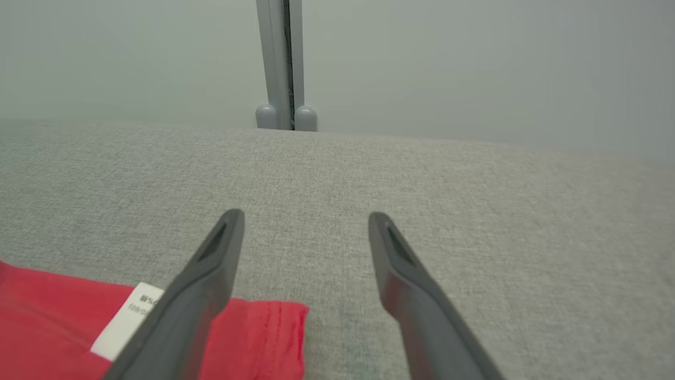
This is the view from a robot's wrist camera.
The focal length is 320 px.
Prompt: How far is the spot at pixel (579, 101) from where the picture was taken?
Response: 494 millimeters.

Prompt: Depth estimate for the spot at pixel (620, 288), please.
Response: 160 millimeters.

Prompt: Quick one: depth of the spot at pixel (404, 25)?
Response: 448 millimeters.

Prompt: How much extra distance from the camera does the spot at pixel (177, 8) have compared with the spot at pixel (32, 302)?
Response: 334 millimeters.

